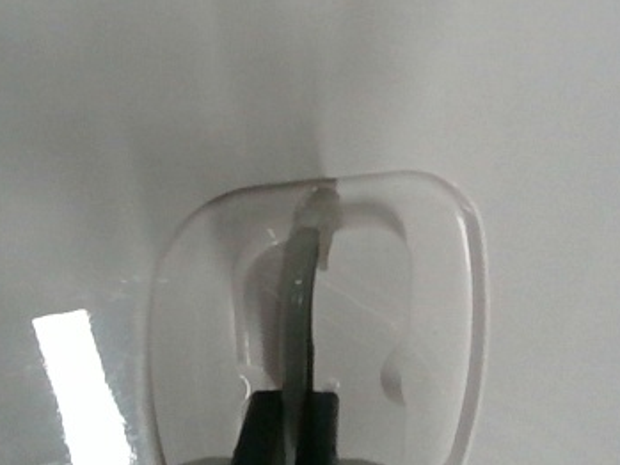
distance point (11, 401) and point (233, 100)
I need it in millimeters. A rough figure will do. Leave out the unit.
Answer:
115
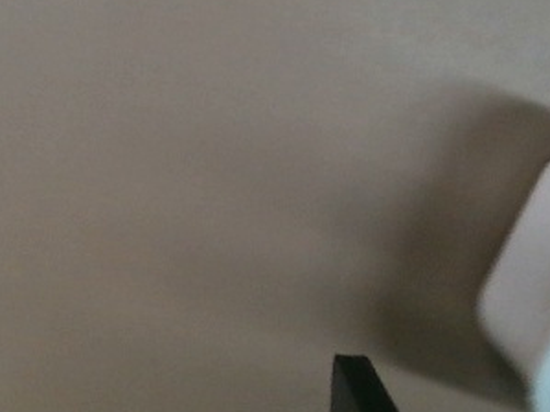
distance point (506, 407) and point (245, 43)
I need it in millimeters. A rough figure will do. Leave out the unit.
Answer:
401
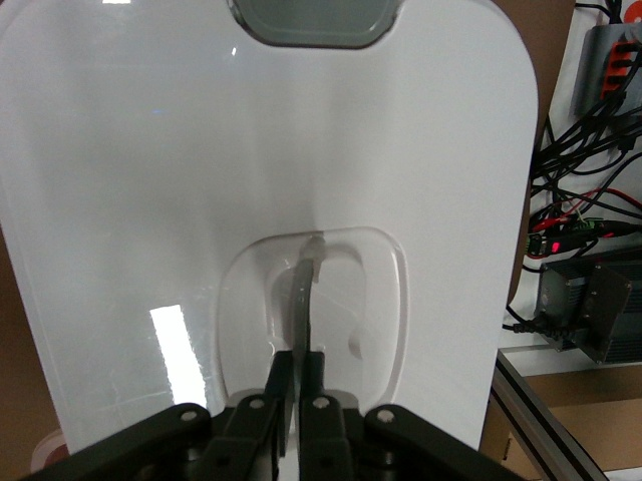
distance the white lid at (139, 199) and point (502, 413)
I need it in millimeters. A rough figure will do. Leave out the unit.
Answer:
497
